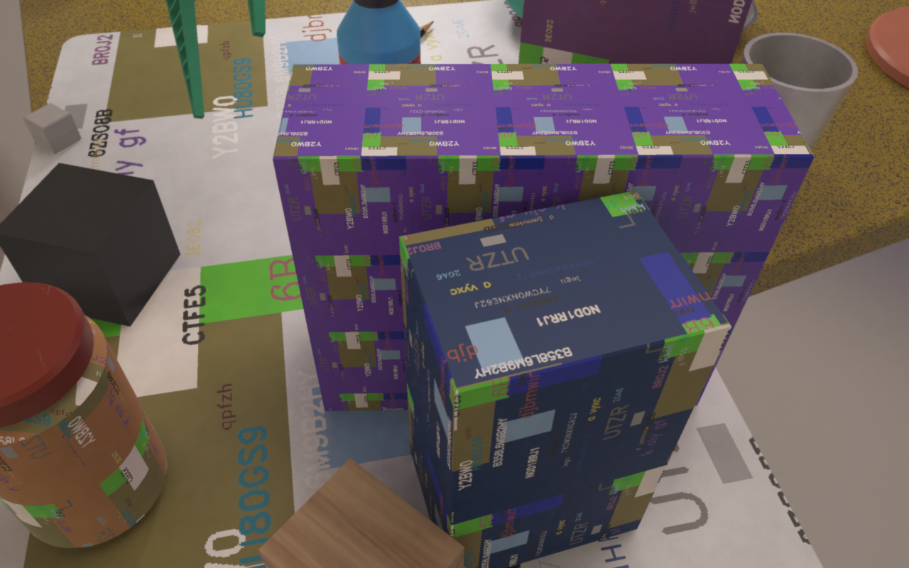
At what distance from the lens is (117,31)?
0.648m

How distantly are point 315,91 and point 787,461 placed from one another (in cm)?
139.2

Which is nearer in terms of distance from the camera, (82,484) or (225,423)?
(82,484)

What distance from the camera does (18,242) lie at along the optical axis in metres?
0.394

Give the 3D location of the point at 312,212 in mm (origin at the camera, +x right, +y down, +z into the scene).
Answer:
(-55, -28, 288)

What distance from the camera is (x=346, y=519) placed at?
11.72 inches

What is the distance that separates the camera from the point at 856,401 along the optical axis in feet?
5.001

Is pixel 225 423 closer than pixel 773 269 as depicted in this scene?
Yes

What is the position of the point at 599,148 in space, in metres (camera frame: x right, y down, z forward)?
(0.053, -0.050, 0.275)

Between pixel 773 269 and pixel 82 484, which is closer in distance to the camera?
pixel 82 484

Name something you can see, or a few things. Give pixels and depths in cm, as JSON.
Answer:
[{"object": "box", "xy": [550, 373], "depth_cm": 22.7}]

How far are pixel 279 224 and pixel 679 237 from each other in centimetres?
27.8

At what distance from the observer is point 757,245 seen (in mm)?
309

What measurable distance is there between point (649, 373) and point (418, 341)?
0.082 metres

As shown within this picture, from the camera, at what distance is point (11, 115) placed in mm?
2131

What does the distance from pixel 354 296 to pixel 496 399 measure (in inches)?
4.56

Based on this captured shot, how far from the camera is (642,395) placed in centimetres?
25.6

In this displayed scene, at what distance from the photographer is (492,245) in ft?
0.856
